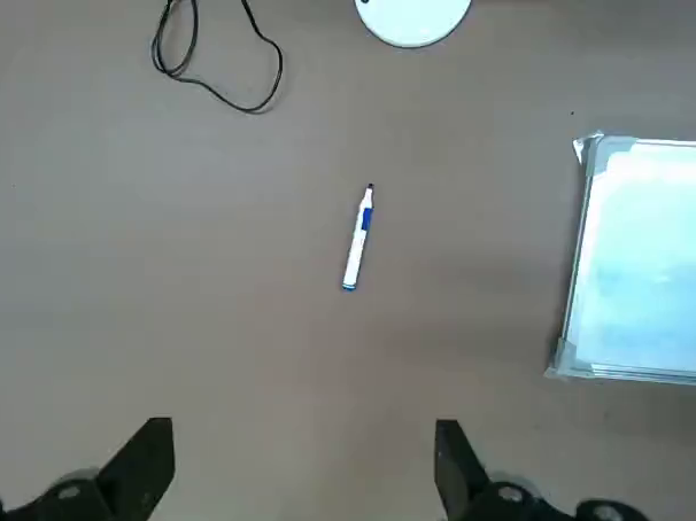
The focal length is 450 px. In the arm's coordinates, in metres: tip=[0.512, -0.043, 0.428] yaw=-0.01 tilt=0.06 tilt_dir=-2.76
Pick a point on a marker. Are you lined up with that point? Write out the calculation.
Marker: at (356, 238)
Going straight down, the gripper lands at: (348, 272)
Offset right in the image ≈ 0.011 m
Offset up in the image ≈ 0.044 m
Image right, in the arm's axes = (cos(yaw), sin(yaw)) = (cos(-0.01), sin(-0.01)) = (1.000, -0.010)
Image up, in the arm's axes = (-sin(yaw), cos(yaw)) = (0.010, 1.000)
Move = offset right × image right + offset up × image up = 0.011 × (1.000, -0.010) + 0.044 × (0.010, 1.000) = (0.011, 0.044) m
Goal = tip + move = (0.512, -0.043) + (0.011, 0.044) = (0.523, 0.001) m
Distance to move = √(0.011² + 0.044²) = 0.045 m
Lined up (within 0.02 m)? 0.045 ≥ 0.02, so no
